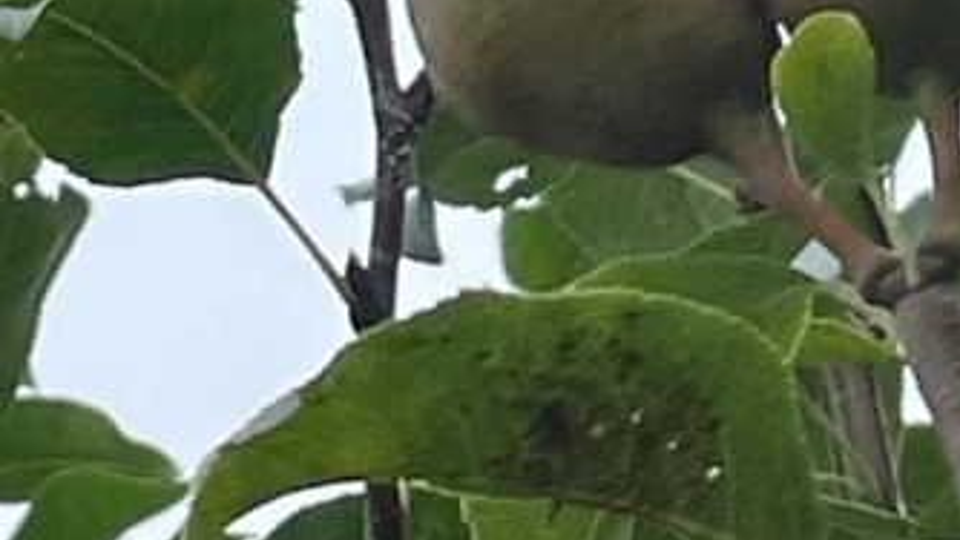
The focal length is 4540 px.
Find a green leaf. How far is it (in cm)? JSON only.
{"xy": [550, 417], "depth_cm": 65.1}
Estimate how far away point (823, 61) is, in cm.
66.2
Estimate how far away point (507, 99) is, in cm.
69.4
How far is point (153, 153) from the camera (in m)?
0.82
